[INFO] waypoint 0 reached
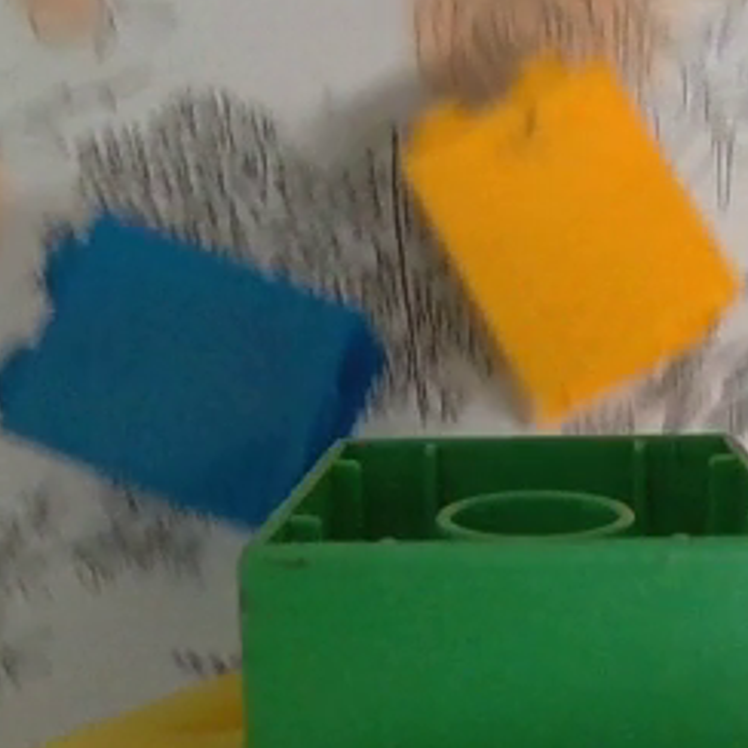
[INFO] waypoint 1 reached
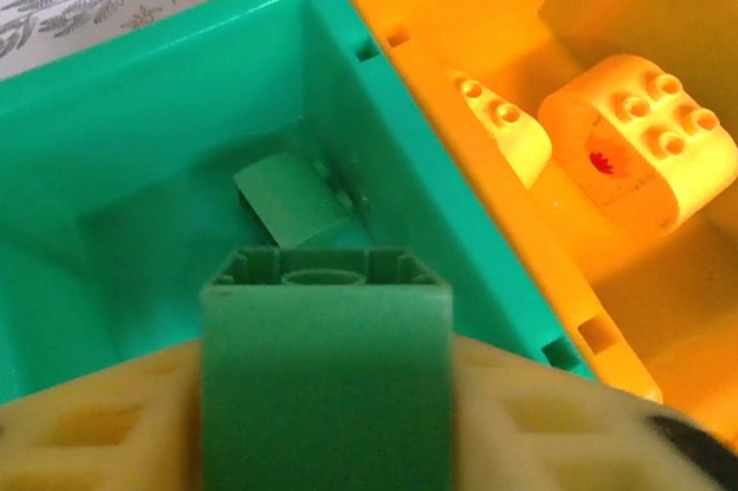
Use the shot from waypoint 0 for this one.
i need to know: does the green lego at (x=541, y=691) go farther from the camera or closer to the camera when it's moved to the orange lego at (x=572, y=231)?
Farther
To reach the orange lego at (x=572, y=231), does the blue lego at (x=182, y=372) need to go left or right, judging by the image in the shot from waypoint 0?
Right
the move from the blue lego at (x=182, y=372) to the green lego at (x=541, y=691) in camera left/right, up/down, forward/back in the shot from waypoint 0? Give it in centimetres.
Right: 4.4 centimetres, down: 1.0 centimetres, back: 8.9 centimetres
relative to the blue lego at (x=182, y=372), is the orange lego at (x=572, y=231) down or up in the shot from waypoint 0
Up
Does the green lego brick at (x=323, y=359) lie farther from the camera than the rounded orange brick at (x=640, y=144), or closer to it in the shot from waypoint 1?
Closer
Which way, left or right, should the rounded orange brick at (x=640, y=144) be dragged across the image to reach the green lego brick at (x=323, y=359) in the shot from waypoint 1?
Left
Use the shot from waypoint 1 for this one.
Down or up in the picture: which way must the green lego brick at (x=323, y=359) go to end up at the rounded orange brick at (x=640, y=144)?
Up
